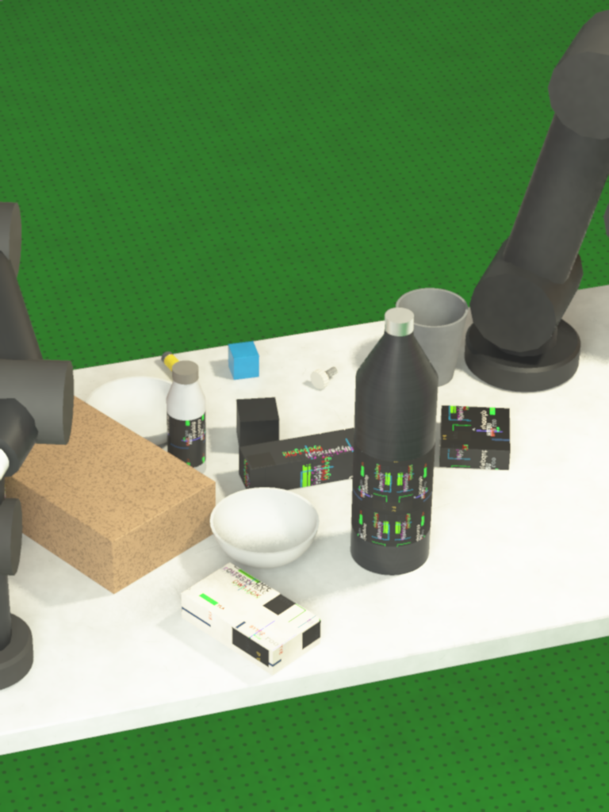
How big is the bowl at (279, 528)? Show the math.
Real size ~ 11.6 cm
Edge pixels: (212, 528), (317, 528)
Size in pixels = 317 - 212 = 105 px
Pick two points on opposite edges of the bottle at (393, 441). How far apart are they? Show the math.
Real size ~ 8.6 cm
Edge pixels: (353, 440), (434, 443)
Size in pixels = sqrt((434 - 353)**2 + (443 - 440)**2) = 81 px
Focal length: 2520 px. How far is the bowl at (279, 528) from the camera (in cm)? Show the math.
Distance from the camera = focal length * real size / size in pixels = 2520 * 11.6 / 105 = 278.4 cm
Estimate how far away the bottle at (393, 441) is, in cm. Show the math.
Distance from the camera = focal length * real size / size in pixels = 2520 * 8.6 / 81 = 267.6 cm
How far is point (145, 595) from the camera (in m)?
2.725
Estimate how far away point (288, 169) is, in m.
4.765
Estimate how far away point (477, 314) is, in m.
3.018
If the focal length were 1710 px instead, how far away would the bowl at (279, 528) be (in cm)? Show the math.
Distance from the camera = focal length * real size / size in pixels = 1710 * 11.6 / 105 = 188.9 cm
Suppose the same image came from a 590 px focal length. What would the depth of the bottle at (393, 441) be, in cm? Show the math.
Distance from the camera = focal length * real size / size in pixels = 590 * 8.6 / 81 = 62.6 cm
